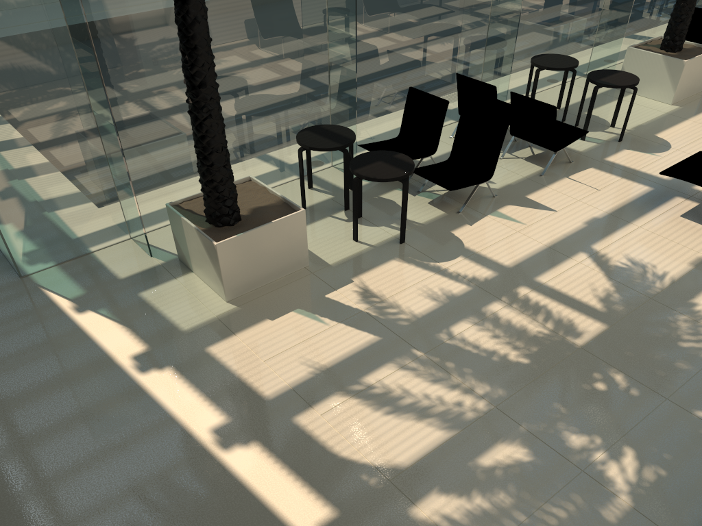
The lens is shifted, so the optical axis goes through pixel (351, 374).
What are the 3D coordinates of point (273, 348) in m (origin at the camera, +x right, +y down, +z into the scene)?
(-0.69, -0.22, 5.31)

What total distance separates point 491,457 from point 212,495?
2.03 metres

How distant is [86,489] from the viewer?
4.24m

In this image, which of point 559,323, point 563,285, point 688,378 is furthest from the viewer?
point 563,285

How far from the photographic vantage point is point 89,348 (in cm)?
534

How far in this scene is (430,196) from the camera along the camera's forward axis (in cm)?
734

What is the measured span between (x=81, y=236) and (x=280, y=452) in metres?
3.61

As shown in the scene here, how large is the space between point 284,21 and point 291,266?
274 centimetres

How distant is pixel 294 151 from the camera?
7468 mm

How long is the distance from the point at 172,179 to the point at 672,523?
5827 mm

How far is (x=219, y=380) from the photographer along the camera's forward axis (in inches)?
198

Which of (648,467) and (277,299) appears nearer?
(648,467)

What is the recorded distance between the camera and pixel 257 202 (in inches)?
237

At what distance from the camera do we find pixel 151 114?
6.10 metres

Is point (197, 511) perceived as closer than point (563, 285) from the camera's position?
Yes

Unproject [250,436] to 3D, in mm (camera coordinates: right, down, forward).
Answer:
(-769, 479, 4575)

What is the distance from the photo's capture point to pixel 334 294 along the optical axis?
5.89 metres

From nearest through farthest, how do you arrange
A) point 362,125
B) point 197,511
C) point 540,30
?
point 197,511
point 362,125
point 540,30

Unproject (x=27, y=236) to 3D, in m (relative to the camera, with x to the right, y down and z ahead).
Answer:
(-3.23, -1.37, 5.97)

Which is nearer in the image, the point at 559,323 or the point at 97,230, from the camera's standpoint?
the point at 559,323

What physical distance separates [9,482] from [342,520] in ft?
7.91

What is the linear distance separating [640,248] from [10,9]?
250 inches

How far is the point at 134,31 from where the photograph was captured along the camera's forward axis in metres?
5.60
